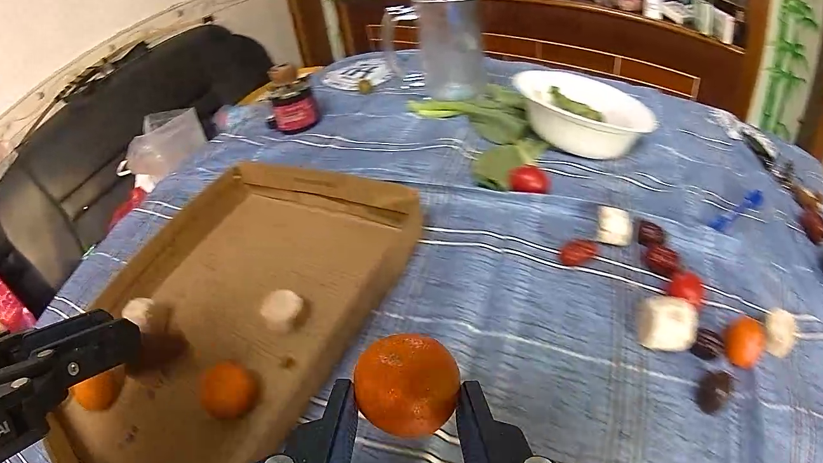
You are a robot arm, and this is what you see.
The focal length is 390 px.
Operator: Give me the direct distance from the blue checked tablecloth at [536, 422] to the cardboard tray at [307, 232]. [centimetres]
Robot: 22.9 centimetres.
Operator: To pick up the orange, how wide is it across? [centimetres]
Robot: 3.2 centimetres.
Operator: Which one is more distant from the lens: the blue checked tablecloth or the orange?
Robot: The blue checked tablecloth.
Operator: What's the camera depth reading for the blurred dark red date? [centimetres]
Robot: 25.1 centimetres.
Operator: Guess how far the white bowl is from the lens. [centimetres]
Robot: 29.4 centimetres.
